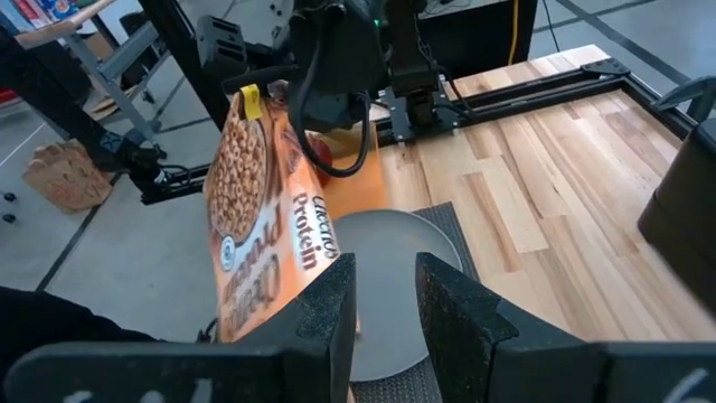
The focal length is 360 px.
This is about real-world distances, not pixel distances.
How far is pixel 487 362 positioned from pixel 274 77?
0.968 ft

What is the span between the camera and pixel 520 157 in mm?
618

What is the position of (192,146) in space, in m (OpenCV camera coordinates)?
(-1.237, -0.439, 2.755)

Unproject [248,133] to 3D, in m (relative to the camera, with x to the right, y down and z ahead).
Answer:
(-0.108, -0.071, 0.368)

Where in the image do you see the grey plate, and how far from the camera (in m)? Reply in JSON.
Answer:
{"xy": [385, 284], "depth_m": 0.514}

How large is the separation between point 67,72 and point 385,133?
357.2cm

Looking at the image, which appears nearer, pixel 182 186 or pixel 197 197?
pixel 182 186

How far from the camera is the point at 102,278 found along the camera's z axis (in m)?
1.954

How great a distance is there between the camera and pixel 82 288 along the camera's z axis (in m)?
1.940

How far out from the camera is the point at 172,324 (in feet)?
5.308

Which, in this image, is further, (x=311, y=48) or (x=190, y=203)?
(x=190, y=203)

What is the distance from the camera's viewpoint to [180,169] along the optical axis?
33.96 inches

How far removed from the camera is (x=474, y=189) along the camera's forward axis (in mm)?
594

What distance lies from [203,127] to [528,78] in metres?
2.724

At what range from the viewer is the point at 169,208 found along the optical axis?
225.1cm

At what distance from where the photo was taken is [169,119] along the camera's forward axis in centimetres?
320.8

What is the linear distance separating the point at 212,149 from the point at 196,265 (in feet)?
3.645

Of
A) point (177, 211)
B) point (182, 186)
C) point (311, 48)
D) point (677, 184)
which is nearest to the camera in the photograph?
point (311, 48)
